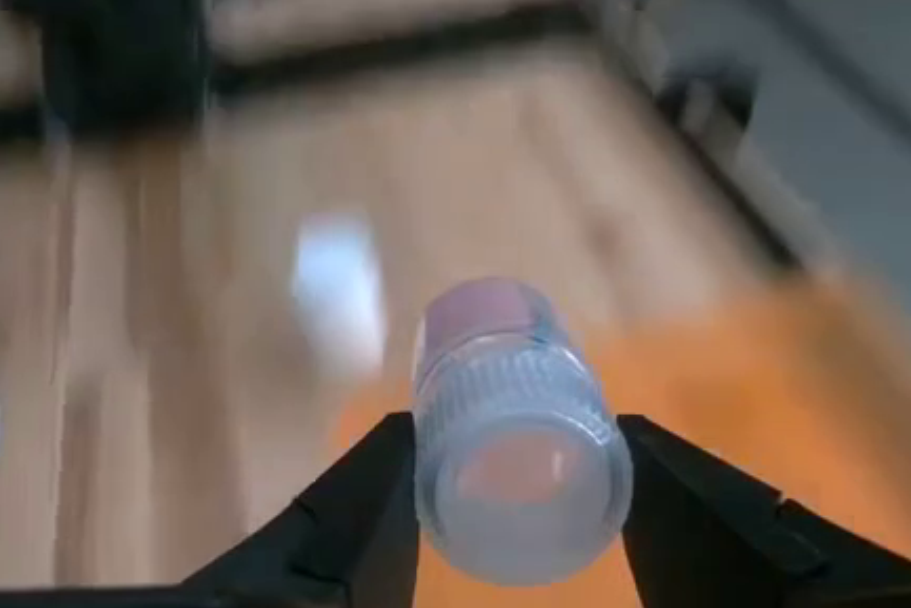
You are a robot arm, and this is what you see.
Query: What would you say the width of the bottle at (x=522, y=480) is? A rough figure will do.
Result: roughly 3 cm
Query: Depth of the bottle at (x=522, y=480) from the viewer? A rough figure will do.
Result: Maybe 9 cm.
